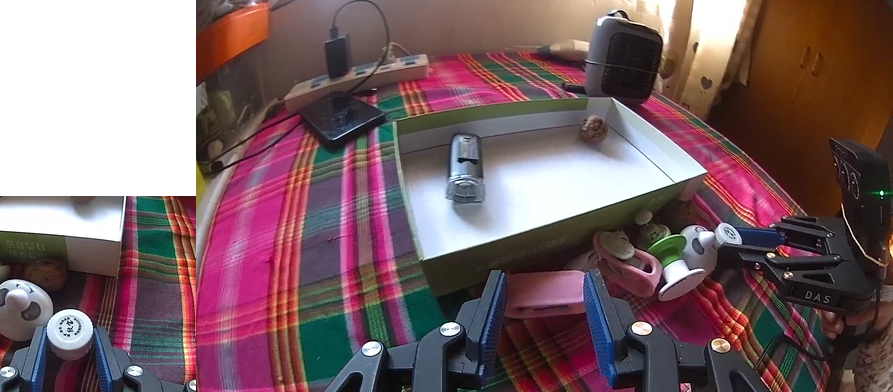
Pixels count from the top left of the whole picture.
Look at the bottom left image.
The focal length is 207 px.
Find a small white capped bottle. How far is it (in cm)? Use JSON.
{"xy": [69, 323], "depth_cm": 11.5}
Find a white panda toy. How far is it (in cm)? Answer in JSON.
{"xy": [19, 310], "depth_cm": 12.2}
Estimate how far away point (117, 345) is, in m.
0.123
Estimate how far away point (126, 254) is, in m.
0.170
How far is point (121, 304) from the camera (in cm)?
14.1
